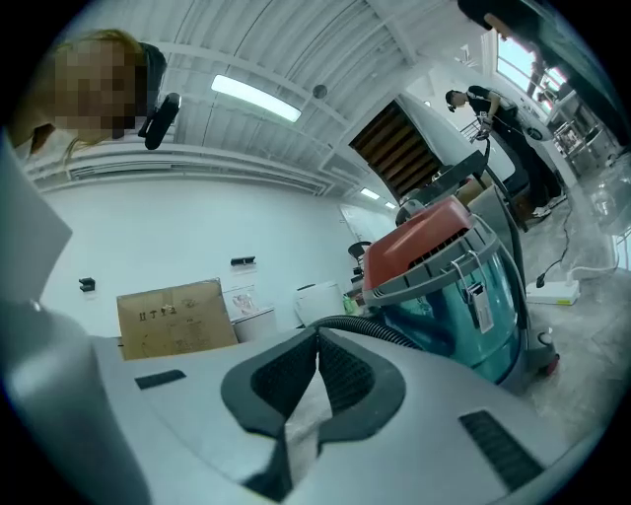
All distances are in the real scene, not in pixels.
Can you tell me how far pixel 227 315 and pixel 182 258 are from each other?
1207 mm

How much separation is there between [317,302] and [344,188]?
3.41 meters

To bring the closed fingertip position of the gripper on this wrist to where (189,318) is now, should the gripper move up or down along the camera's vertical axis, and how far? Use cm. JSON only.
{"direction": "down", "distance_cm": 23.8}

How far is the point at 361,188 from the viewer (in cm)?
404.0

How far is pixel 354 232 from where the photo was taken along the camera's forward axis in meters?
3.75

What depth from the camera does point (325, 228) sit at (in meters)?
3.08

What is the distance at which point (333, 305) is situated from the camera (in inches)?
58.34

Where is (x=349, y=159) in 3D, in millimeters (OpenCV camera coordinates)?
(684, -2088, 2903)

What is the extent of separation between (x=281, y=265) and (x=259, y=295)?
1.720 ft

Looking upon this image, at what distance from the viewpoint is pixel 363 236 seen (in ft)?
13.00

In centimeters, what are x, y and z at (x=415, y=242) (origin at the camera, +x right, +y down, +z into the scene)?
(16.3, -2.1, 22.3)

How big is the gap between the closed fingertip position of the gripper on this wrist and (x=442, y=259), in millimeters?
203

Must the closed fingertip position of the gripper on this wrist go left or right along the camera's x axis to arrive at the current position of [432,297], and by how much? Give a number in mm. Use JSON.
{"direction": "right", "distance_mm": 172}

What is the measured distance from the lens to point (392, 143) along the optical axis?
8.026 ft

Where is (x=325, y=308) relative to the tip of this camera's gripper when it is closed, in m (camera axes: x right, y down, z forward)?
(0.085, 0.496, 1.367)

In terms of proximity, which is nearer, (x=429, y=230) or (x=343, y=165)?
(x=429, y=230)

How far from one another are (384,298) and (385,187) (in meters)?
5.38

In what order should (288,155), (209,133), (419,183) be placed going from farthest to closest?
(419,183)
(288,155)
(209,133)

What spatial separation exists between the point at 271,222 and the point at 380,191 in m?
4.15

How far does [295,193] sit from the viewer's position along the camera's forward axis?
2999 mm

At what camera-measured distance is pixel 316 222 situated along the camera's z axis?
2.99 meters

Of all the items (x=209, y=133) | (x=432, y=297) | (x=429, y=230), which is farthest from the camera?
(x=209, y=133)

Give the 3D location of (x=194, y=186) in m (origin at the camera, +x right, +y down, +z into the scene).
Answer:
(-1.774, -0.974, 1.671)

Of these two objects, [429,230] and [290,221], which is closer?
[429,230]

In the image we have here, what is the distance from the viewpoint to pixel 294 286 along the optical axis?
1.99 metres

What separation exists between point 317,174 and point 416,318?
341.9 cm
